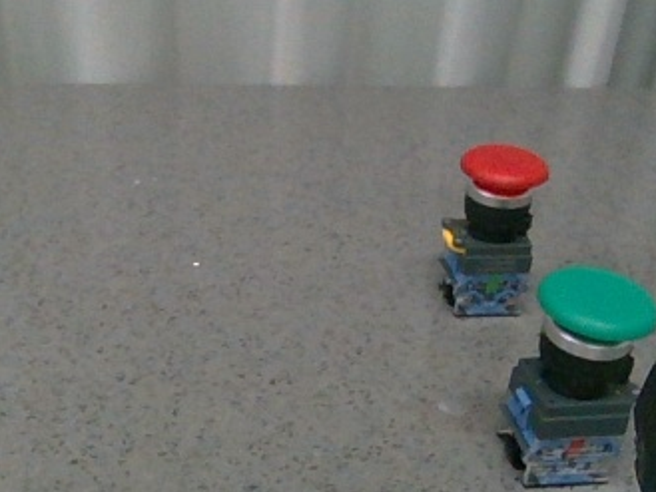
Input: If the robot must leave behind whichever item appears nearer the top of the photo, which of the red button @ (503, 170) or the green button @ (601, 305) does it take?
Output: The green button
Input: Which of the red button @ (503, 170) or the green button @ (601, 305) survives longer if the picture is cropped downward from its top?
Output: The green button
